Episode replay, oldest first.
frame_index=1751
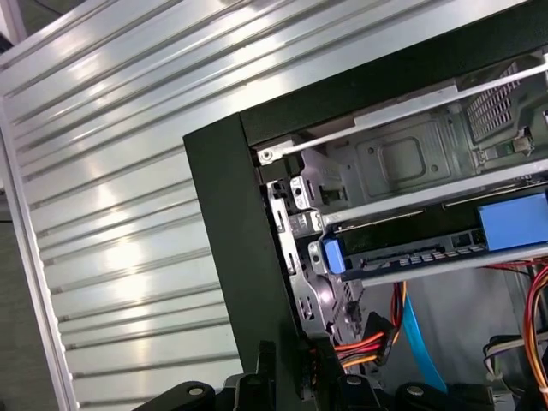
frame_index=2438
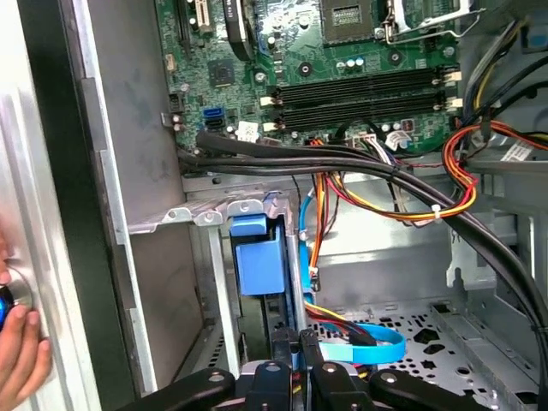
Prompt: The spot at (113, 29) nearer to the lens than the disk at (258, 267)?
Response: no

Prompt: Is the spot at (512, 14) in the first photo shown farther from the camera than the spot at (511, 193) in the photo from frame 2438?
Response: no

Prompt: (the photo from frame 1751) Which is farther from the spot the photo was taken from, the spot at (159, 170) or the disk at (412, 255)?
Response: the spot at (159, 170)

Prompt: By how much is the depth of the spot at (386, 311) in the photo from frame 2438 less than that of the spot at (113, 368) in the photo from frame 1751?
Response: 0.100 m

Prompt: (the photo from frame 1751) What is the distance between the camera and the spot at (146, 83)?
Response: 0.389 m

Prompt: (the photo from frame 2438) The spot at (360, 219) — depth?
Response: 0.319 m

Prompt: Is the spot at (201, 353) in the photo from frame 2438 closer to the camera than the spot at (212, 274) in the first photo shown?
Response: yes

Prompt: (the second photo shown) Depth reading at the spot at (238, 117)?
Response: 0.294 m

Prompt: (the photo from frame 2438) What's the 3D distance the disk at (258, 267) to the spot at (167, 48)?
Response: 0.225 m

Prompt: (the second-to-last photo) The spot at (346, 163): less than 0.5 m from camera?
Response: yes

